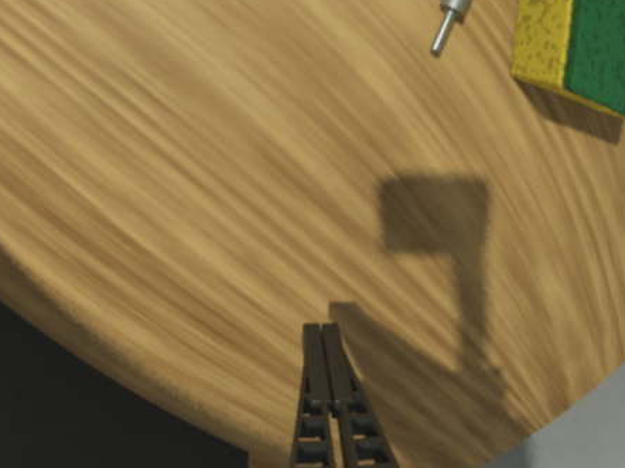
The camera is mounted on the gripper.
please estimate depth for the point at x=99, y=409 roughly 39.5 cm
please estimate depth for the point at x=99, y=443 roughly 36.0 cm
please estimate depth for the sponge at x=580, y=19 roughly 8.9 cm
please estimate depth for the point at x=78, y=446 roughly 33.3 cm
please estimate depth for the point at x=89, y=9 roughly 10.5 cm
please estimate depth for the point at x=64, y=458 roughly 30.7 cm
